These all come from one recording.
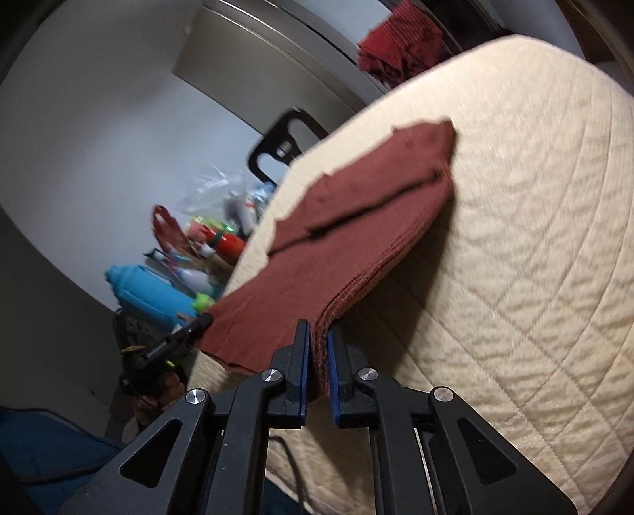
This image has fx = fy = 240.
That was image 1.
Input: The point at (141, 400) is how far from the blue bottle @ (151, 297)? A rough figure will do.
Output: 490 millimeters
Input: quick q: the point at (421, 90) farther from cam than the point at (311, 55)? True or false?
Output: False
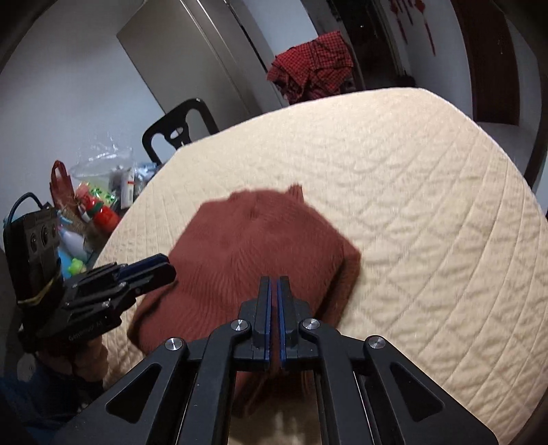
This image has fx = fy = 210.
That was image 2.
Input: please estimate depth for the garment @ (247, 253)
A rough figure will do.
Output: 166 millimeters
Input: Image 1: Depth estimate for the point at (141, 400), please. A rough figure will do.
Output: 232 millimeters
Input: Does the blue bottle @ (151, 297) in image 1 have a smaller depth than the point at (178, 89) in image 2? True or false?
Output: True
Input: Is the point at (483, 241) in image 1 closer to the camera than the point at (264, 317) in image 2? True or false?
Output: False
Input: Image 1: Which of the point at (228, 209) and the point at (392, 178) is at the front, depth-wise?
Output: The point at (392, 178)
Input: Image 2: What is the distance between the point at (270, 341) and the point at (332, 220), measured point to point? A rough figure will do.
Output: 156 millimeters
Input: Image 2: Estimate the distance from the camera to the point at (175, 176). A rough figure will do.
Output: 551 millimeters
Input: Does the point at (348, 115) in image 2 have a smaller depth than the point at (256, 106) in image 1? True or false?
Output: True
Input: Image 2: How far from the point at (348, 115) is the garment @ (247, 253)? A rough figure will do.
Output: 368 millimeters
